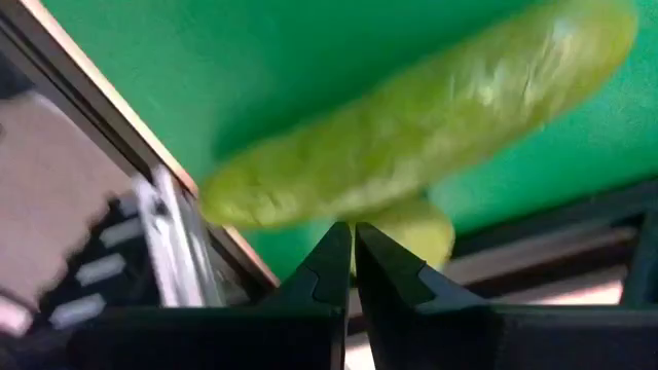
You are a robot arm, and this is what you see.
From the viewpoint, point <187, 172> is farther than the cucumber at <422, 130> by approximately 5.1 centimetres.
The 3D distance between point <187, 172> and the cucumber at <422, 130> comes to 12.0 centimetres.
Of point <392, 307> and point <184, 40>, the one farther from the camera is point <184, 40>.
